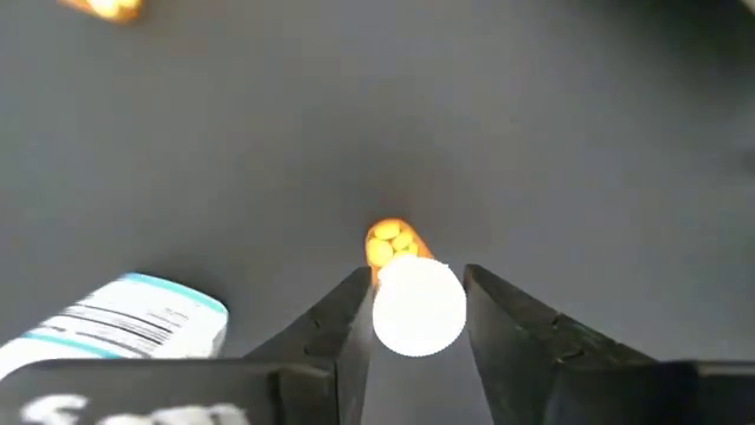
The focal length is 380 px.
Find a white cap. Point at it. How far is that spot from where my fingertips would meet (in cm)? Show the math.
Where the fingertips would meet: pixel (417, 279), depth ≈ 10.9 cm
White cap: pixel (420, 299), depth ≈ 9.7 cm
Forward = object depth − fingertip depth = 9.7 − 10.9 = -1.2 cm
Right of the fingertips ≈ 0.0 cm
Down from the fingertips ≈ 0.3 cm
Total distance = √(forward² + right² + down²) = √((-1.2)² + 0.0² + 0.3²) = 1.2 cm
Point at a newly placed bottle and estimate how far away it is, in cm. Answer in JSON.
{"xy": [145, 318], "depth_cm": 14.1}
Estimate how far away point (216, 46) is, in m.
0.149
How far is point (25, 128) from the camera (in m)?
0.155
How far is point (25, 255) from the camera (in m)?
0.168
